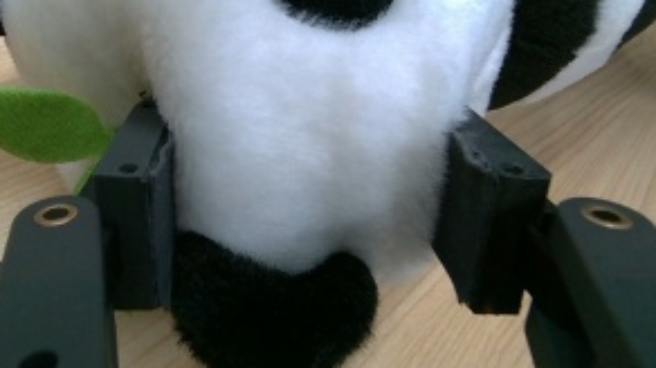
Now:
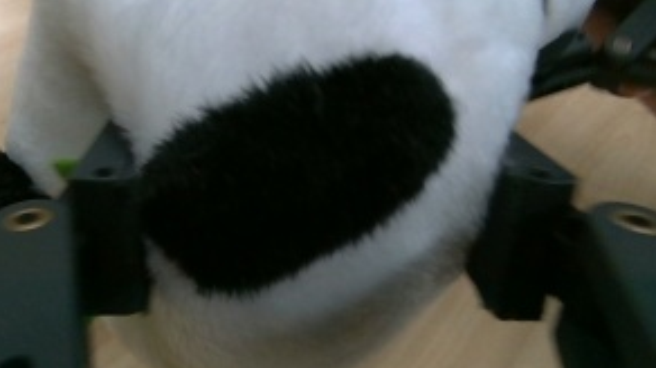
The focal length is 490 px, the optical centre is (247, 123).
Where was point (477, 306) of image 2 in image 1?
hidden
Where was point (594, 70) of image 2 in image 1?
moved
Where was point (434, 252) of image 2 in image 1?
moved
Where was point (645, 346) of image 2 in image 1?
on the gripper
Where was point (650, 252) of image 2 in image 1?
on the gripper
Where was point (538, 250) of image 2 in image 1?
on the gripper
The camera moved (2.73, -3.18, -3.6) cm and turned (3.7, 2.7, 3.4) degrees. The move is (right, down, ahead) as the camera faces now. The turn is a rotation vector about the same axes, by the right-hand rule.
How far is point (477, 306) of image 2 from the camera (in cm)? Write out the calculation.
Same point in image 1: hidden, so can't triangulate
Estimated depth ≈ 23.2 cm
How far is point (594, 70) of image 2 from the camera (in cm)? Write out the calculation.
Same point in image 1: it moved, so can't triangulate
Estimated depth ≈ 16.8 cm
